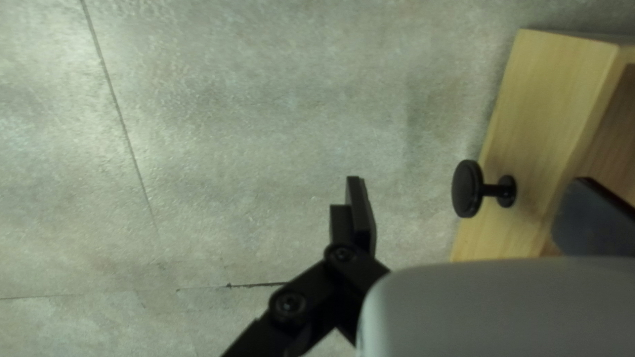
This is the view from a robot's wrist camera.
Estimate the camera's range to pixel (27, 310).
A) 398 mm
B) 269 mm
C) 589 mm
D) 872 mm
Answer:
B
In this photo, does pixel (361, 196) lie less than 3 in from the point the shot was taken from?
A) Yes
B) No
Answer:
B
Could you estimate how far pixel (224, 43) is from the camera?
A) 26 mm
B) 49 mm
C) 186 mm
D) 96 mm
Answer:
C
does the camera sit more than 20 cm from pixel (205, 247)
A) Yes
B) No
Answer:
A
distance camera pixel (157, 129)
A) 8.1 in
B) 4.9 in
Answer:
A
